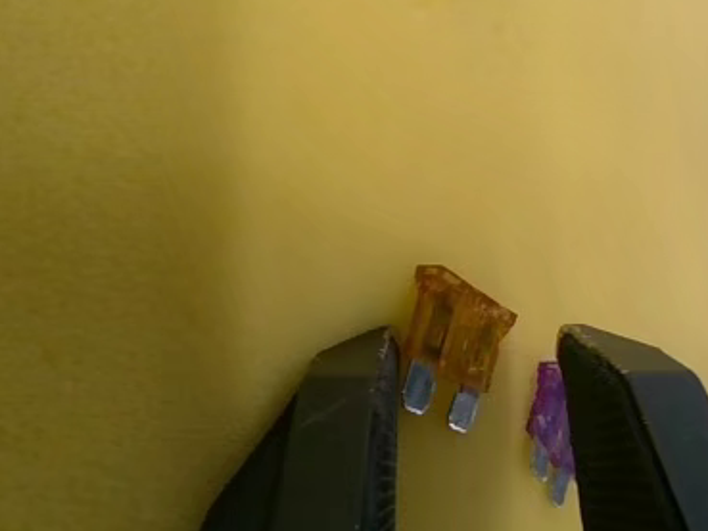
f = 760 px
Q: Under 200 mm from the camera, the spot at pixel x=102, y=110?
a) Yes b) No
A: a) Yes
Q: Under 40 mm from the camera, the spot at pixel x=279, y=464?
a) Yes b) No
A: b) No
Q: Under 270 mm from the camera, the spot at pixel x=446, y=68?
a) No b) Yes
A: b) Yes
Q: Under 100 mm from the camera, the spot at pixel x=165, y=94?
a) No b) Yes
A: b) Yes
